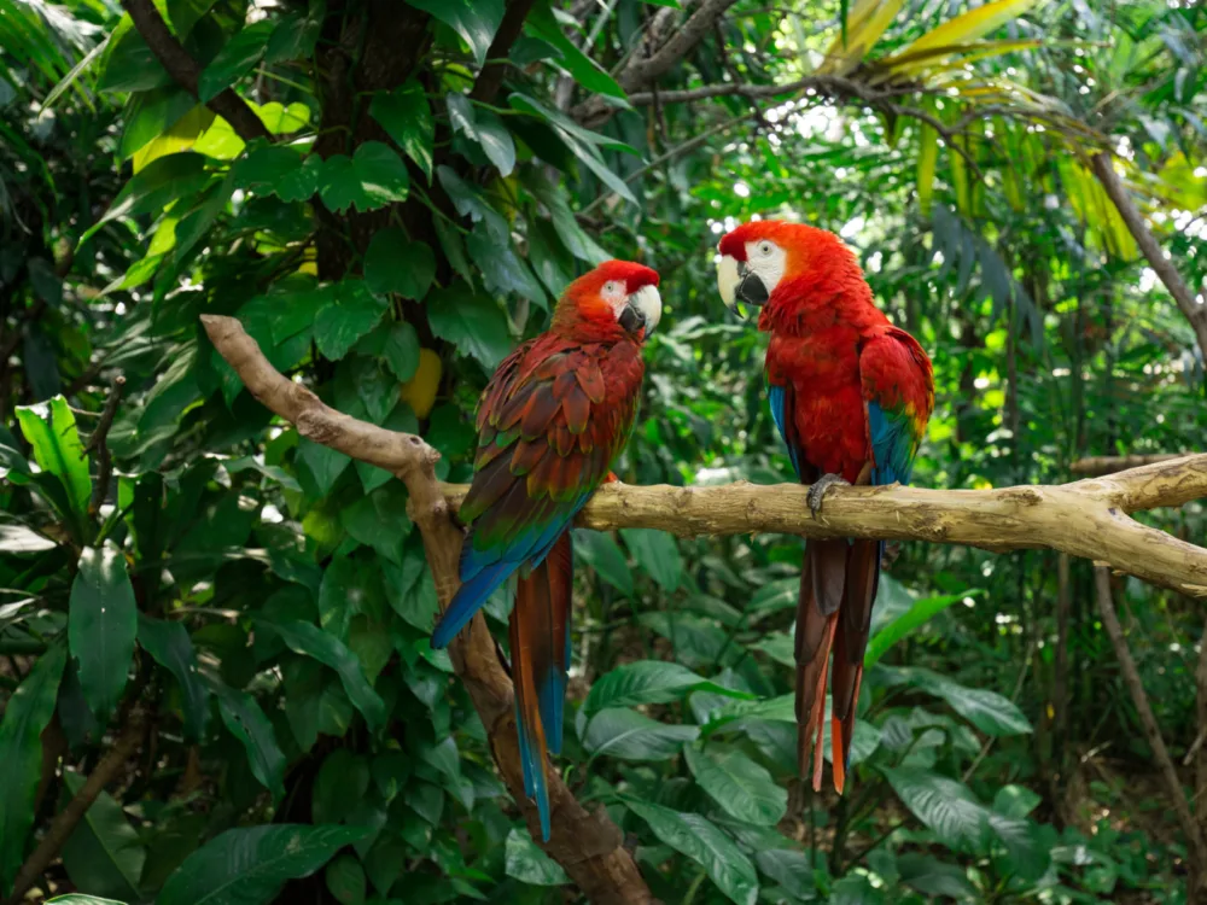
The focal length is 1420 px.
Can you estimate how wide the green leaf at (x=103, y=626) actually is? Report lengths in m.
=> 0.10
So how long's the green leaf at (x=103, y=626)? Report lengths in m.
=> 0.24
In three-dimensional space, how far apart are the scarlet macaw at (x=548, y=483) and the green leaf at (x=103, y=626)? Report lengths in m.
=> 0.67
